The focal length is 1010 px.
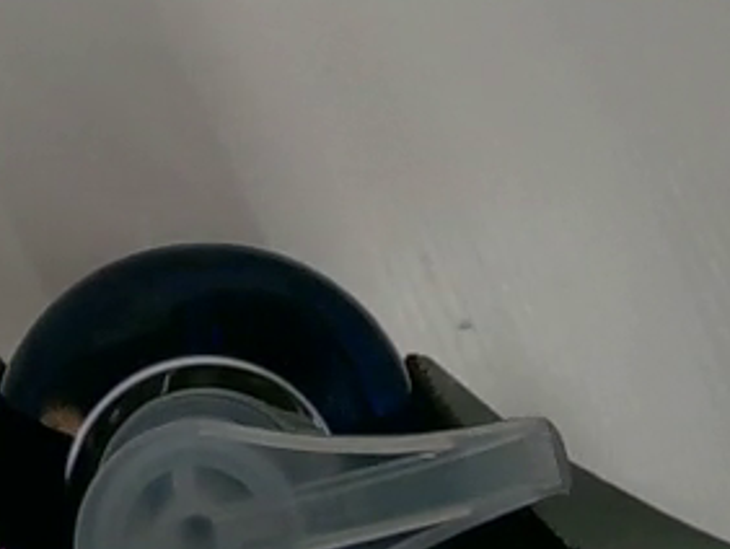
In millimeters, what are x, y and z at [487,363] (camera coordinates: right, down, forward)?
(32, 24, 278)

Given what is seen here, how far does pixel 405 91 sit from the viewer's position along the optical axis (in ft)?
0.90

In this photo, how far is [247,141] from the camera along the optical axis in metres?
0.27

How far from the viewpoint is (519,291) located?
0.28 metres

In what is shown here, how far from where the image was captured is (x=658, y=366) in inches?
11.35

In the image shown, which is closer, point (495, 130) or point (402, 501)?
point (402, 501)

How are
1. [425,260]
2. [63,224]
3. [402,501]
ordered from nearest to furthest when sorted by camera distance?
1. [402,501]
2. [63,224]
3. [425,260]

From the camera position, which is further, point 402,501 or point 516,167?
point 516,167

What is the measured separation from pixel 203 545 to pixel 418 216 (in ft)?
0.55

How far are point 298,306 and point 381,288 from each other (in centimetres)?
12.4

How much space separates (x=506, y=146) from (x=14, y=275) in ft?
0.44

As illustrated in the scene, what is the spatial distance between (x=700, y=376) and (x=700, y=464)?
0.078 ft

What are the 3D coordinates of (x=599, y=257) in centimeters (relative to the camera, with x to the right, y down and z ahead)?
(6.2, -0.5, 28.5)

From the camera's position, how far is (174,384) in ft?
0.44

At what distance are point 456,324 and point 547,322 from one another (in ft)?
0.08

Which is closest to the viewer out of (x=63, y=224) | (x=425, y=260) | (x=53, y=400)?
(x=53, y=400)

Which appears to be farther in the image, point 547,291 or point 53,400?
point 547,291

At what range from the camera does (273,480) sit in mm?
116

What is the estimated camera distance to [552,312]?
28.2cm

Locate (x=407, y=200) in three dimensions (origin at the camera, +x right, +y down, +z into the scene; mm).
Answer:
(11, -20, 274)

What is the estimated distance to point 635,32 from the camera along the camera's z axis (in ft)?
0.95

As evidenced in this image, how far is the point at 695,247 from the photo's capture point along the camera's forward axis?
0.29m

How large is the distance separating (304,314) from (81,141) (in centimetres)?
13.2
